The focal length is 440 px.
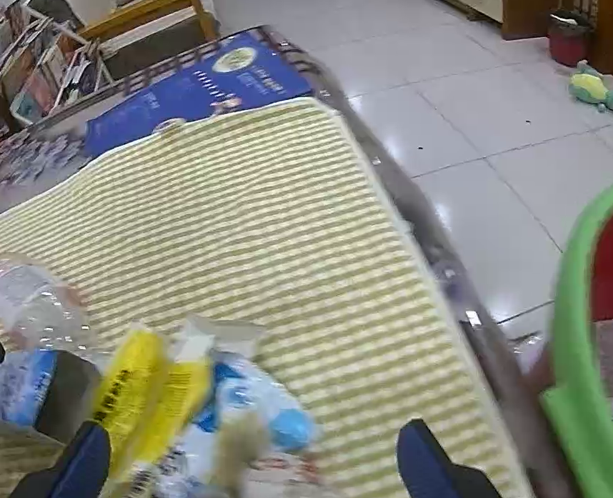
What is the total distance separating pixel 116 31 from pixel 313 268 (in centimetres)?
188.9

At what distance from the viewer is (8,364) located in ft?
0.715

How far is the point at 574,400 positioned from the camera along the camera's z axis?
0.177 m

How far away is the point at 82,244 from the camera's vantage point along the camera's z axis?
36.9 centimetres

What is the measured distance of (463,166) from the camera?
56.62 inches

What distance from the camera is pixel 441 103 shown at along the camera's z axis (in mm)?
1704

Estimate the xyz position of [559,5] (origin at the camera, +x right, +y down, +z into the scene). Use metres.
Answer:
(1.397, -1.359, 1.825)

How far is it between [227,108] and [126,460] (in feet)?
1.210

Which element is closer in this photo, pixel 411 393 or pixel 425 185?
pixel 411 393

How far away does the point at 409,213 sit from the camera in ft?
1.072

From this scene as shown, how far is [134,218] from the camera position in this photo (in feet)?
1.226

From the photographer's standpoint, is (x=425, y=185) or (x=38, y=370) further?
(x=425, y=185)

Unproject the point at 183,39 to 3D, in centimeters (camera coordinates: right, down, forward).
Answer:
(-52.5, -97.2, 179.3)

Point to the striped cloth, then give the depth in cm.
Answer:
[229, 205], 35.9 cm

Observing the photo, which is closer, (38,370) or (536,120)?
(38,370)

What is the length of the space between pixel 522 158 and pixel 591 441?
148.2 centimetres

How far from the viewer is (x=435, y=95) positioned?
1752 mm

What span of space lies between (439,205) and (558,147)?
60.9cm
